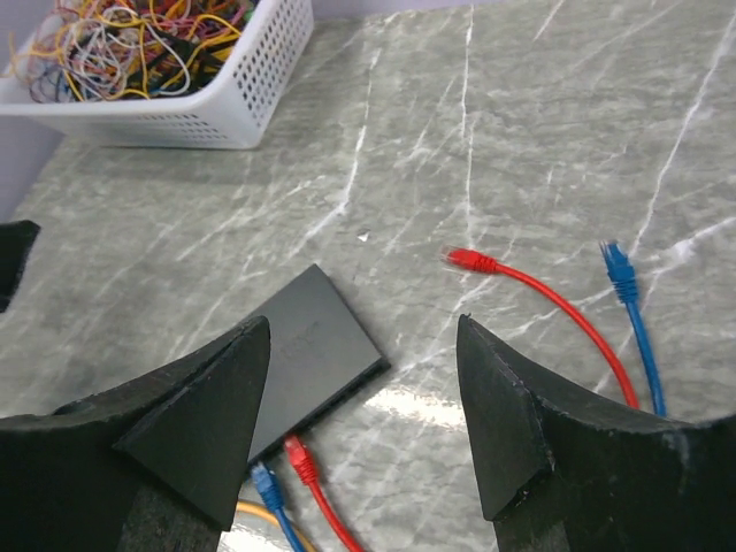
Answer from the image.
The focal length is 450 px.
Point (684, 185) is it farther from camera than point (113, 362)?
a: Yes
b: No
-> b
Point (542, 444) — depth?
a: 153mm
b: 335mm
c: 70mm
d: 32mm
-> c
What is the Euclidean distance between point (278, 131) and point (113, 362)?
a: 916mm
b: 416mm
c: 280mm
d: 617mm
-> c
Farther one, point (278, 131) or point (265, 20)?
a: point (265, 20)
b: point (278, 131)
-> b
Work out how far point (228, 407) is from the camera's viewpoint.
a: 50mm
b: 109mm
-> b
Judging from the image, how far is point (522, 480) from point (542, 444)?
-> 14mm.
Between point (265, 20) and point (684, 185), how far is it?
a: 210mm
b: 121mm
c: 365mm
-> c
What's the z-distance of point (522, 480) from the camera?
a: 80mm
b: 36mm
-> a
